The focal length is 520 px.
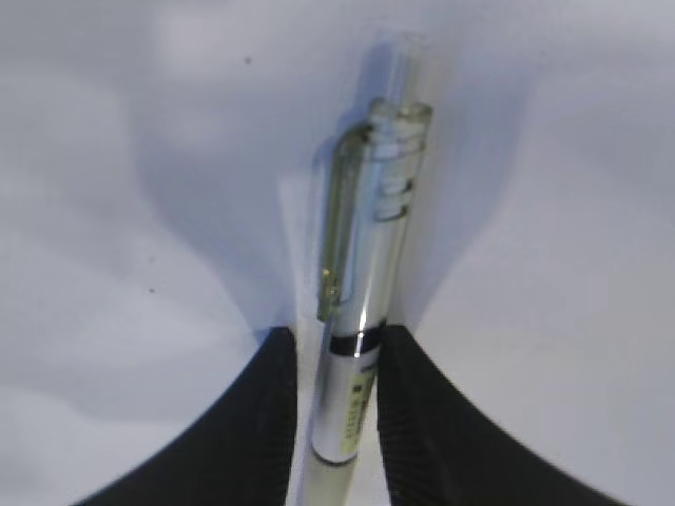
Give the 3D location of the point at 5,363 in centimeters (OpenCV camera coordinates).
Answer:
(-7.7, 3.0, 12.0)

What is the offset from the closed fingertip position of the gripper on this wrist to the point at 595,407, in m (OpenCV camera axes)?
(0.064, 0.017, 0.006)

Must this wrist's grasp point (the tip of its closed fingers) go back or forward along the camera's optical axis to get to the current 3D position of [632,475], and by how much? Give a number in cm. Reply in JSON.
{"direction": "forward", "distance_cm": 1.9}

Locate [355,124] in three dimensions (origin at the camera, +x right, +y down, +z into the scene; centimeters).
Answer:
(0.3, -1.9, 9.3)

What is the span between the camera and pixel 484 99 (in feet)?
0.30

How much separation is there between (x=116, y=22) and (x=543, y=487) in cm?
9.1

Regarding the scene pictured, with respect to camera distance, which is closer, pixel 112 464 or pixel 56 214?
pixel 56 214

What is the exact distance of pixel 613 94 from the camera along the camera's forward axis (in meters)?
0.09

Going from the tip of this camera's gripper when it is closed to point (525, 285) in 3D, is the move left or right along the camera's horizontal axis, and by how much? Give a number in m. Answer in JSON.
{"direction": "right", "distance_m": 0.041}

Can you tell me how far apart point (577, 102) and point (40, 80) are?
93mm

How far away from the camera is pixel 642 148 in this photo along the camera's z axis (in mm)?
95

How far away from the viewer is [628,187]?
0.10 metres

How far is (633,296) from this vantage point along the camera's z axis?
111mm

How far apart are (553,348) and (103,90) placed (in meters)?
0.11

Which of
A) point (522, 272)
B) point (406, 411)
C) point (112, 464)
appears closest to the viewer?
point (406, 411)

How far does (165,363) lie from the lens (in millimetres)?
120

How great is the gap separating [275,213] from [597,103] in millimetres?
61

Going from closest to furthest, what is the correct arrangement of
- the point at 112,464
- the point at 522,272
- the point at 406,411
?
the point at 406,411, the point at 522,272, the point at 112,464

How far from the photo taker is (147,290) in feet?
0.36

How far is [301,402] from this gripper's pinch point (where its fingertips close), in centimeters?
1.8

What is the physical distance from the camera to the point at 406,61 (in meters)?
0.09

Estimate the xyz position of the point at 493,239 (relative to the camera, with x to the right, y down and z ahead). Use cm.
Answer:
(3.1, 0.1, 10.4)

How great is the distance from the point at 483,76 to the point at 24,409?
0.424 feet

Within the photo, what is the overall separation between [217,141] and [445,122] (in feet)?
0.14

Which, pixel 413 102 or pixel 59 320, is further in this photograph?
pixel 59 320

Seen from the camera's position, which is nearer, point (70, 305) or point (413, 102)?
point (413, 102)

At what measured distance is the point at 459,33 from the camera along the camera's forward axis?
8.6cm
